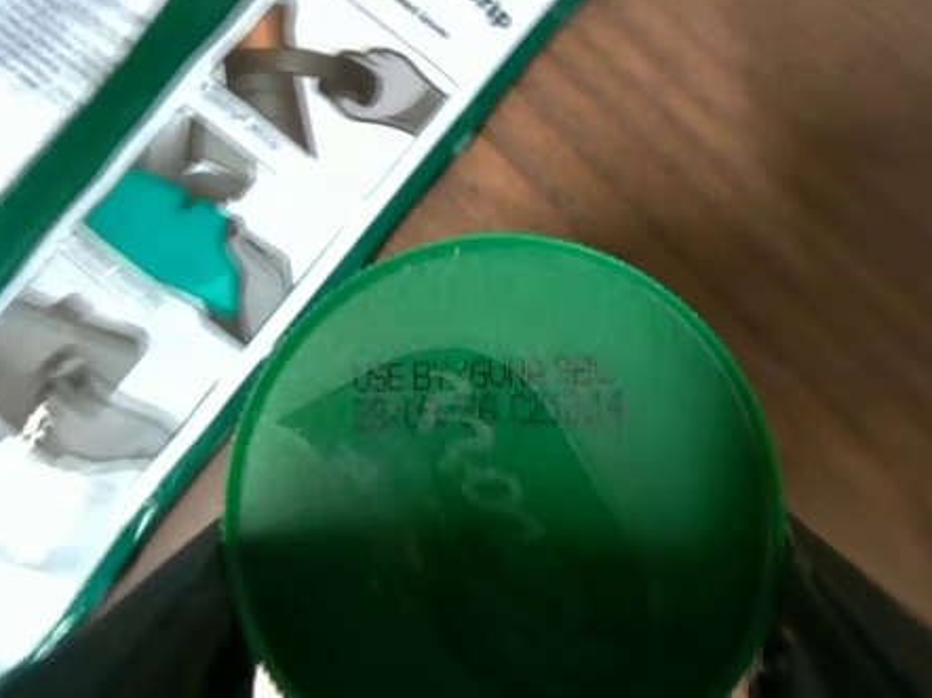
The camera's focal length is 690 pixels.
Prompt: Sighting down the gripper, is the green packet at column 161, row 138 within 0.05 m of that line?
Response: No

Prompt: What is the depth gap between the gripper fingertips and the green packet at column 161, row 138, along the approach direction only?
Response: 10.2 cm

